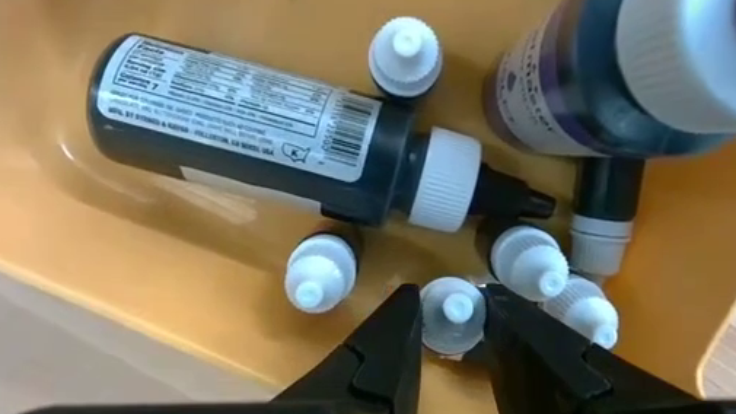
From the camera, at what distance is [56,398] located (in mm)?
164

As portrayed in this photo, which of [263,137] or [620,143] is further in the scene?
[263,137]

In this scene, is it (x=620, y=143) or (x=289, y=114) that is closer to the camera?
(x=620, y=143)

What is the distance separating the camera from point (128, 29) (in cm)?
14.7

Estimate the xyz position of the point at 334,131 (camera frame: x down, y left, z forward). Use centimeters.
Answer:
(-1.8, 0.8, 11.5)

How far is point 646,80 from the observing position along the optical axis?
0.060m

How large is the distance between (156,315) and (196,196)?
5.0 centimetres

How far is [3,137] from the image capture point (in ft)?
0.451

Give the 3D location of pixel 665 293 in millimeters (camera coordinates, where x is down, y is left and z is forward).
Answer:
(22, -76, 114)

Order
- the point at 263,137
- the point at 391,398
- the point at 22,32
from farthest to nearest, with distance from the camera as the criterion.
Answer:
the point at 22,32
the point at 263,137
the point at 391,398

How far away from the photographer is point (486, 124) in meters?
0.144

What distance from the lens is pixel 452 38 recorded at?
0.143m

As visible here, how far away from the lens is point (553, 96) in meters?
0.085

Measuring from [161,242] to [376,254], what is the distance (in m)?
0.064

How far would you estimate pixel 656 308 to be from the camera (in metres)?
0.115

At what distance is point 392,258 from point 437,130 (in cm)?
4.5

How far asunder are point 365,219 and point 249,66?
0.156 ft

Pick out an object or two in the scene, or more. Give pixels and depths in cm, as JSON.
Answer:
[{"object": "small bottle", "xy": [451, 308], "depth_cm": 10.0}]
